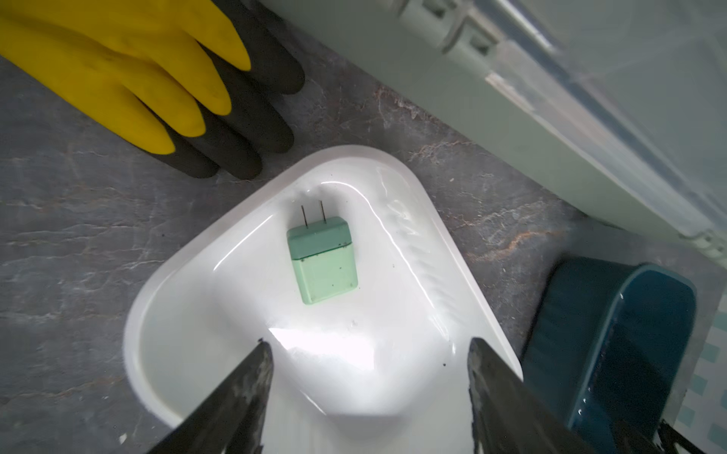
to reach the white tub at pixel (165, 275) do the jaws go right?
No.
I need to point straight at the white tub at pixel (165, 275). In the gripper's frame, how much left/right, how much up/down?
Left 3.2 inches, then up 0.9 inches.
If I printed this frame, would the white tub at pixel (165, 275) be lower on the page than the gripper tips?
No.
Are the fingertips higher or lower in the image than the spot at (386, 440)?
Higher.
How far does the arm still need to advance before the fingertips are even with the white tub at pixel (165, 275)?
0.9 inches.
